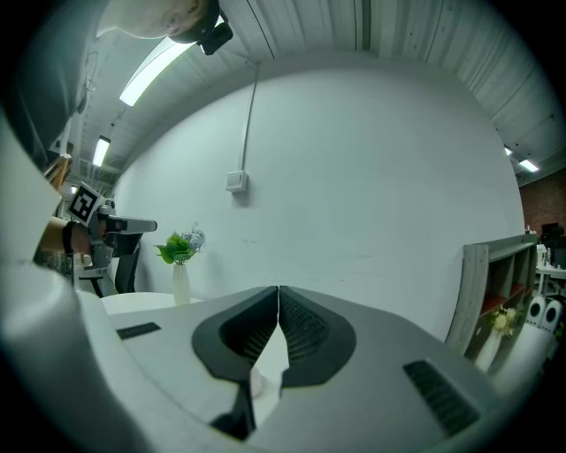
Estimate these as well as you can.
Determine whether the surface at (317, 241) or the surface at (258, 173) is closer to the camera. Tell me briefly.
The surface at (317, 241) is nearer the lens.
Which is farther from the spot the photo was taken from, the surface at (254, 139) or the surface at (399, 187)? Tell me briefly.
The surface at (254, 139) is the more distant one.
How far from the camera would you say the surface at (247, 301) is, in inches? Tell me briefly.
Maybe 3.1 in.
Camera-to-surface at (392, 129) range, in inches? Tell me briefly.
16.8 in, roughly.
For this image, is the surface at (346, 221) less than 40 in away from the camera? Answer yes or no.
yes
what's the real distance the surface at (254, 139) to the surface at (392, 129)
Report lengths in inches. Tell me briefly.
26.2 in
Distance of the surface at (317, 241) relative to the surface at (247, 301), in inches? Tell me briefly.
It's about 16.7 in.
